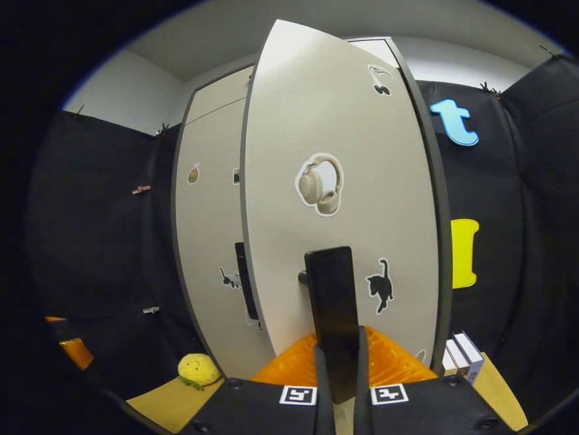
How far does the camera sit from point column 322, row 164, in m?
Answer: The camera is 0.149 metres from point column 322, row 164.
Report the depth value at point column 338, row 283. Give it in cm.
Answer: About 11.2 centimetres from the camera.
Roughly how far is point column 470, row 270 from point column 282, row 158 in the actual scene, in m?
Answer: Around 0.683 metres, point to point.
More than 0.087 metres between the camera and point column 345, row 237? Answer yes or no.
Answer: Yes
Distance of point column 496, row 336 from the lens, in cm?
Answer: It's 39.3 centimetres away.
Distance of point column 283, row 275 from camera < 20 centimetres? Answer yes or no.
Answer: Yes
